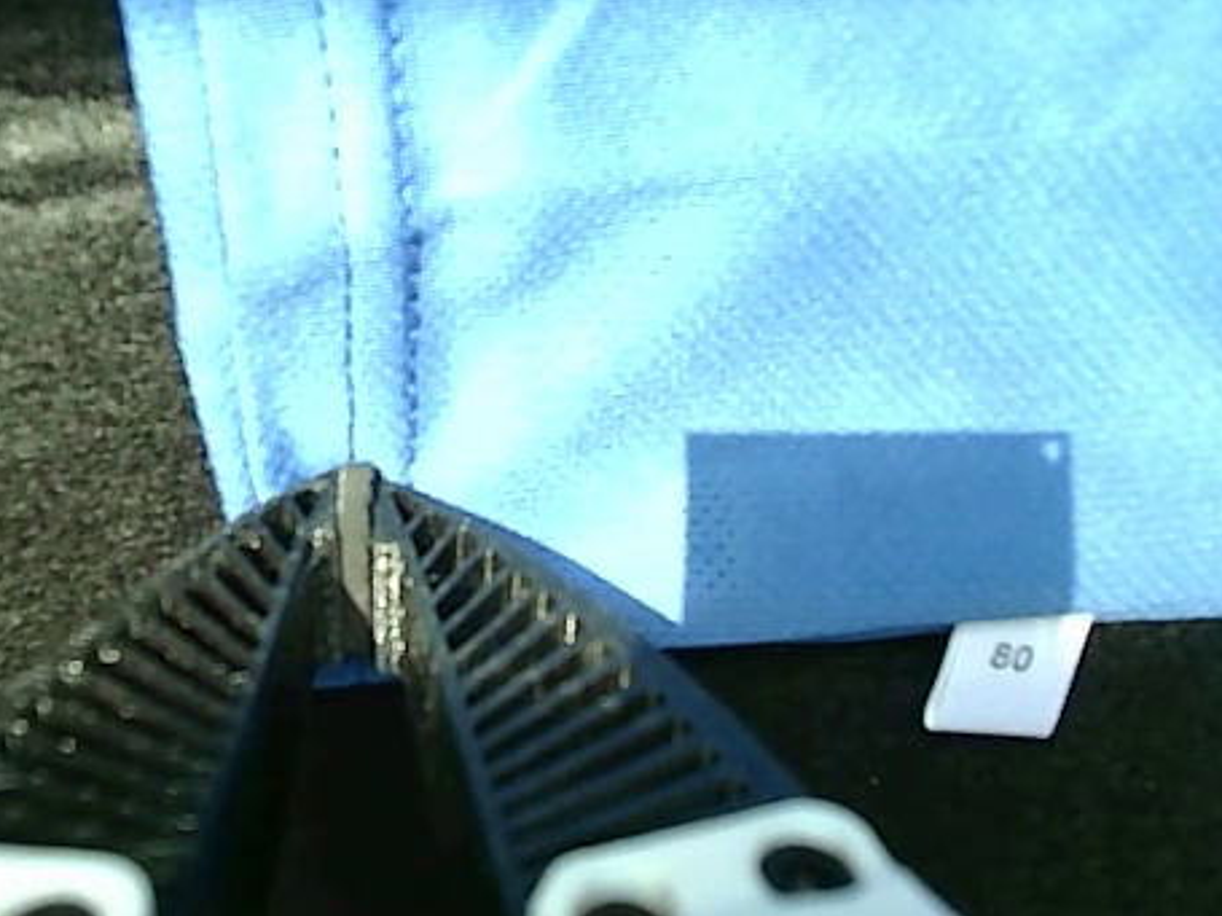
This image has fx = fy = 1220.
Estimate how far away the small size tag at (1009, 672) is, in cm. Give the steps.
True size ≈ 1.6 cm
Opposite edges: (938, 668), (1072, 677)
Size in the image = √((1072 − 938)² + (677 − 668)²) = 134 px
Distance from the camera = focal length × true size / size in the image = 1220 × 1.6 / 134 = 14.6 cm
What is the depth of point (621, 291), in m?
0.129
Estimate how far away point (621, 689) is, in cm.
9.4
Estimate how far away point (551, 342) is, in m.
0.130
